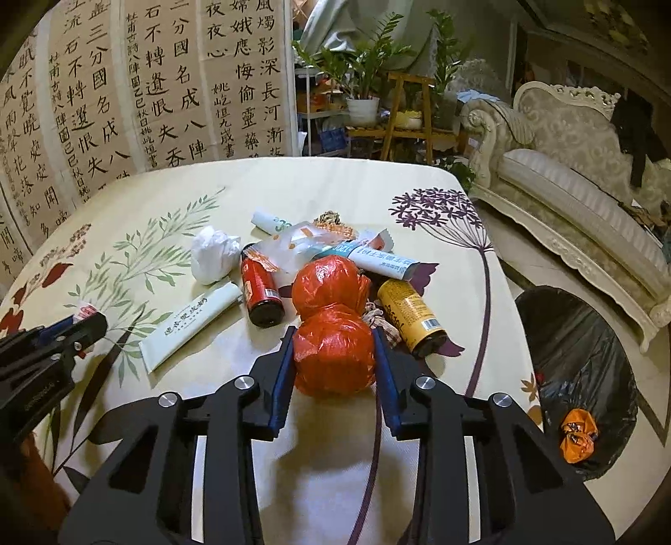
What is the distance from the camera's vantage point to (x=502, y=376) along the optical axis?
0.13 meters

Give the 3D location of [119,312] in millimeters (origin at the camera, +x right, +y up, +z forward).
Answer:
(-194, -37, 168)

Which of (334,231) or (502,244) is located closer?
(334,231)

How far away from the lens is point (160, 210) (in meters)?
0.29

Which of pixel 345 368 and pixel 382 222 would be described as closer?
pixel 345 368

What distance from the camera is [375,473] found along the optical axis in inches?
3.90

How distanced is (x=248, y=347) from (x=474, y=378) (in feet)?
0.47

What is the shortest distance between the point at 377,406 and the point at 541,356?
1.125 ft

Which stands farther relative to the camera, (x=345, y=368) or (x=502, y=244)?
(x=502, y=244)

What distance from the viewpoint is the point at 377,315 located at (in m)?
0.16

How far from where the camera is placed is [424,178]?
330 millimetres

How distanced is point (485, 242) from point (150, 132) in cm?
100.0

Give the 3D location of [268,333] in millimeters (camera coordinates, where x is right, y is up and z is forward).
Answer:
(-44, -41, 162)

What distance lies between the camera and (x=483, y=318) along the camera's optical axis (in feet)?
0.54

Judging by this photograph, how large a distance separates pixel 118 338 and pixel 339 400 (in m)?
0.18

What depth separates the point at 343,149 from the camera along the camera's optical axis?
4.565 feet

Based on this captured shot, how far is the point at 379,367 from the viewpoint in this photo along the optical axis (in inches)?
3.79
